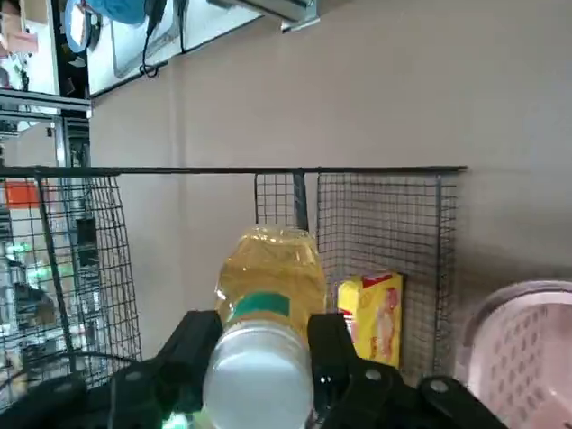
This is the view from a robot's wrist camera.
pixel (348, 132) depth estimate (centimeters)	52.0
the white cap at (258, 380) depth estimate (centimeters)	10.8
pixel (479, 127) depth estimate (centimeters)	39.0
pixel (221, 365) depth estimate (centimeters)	10.8
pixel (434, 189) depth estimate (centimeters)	43.3
